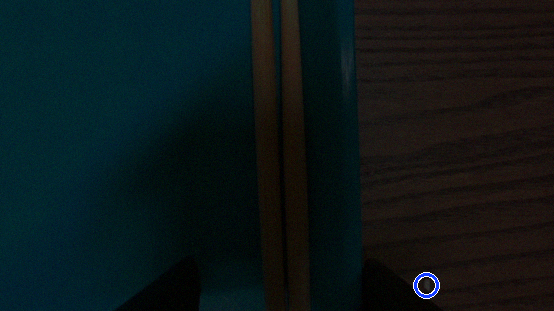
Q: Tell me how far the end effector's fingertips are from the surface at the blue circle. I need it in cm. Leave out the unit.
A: 5.5
